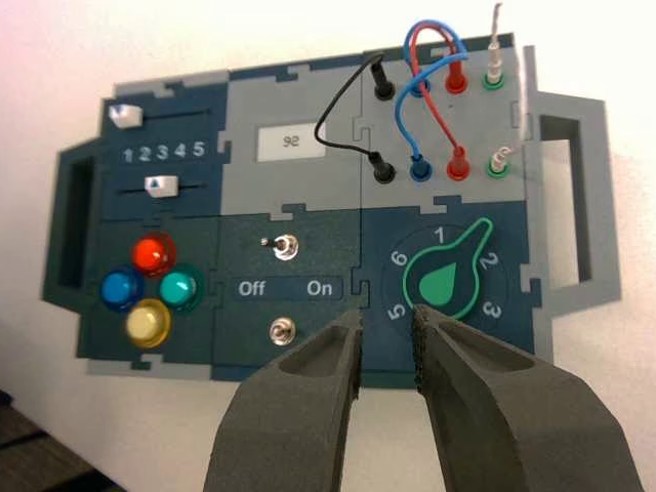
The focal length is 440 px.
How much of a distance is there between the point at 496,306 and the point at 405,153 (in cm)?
10.9

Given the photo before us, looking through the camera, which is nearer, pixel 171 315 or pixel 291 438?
pixel 291 438

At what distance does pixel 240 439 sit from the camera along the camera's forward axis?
7.1cm

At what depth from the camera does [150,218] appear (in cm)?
32.0

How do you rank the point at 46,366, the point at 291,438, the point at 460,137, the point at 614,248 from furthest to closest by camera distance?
the point at 46,366 > the point at 460,137 > the point at 614,248 > the point at 291,438

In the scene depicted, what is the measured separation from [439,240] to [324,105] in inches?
4.76

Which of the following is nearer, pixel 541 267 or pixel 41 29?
pixel 541 267

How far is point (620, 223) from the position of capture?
29.7cm

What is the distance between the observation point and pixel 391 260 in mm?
264

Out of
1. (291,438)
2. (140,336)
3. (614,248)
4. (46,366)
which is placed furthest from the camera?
(46,366)

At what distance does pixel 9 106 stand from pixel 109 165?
258mm

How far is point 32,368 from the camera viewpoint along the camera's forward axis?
1.405 feet

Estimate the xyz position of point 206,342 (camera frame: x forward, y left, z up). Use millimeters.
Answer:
(292, 79, -63)

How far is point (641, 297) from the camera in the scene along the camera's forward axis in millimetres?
286

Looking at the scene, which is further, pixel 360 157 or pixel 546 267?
pixel 360 157

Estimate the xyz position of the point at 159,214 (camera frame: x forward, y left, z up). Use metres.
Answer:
(0.318, 0.118, 0.022)

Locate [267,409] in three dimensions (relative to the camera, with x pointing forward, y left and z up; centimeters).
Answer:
(7.5, 1.0, -2.8)

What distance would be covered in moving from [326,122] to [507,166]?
121 mm

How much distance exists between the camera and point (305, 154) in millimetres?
293

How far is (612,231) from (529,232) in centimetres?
4.4

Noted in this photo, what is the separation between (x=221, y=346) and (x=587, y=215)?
0.236 metres

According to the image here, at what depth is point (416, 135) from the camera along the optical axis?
0.272 m

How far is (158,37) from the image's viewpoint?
45.0 cm
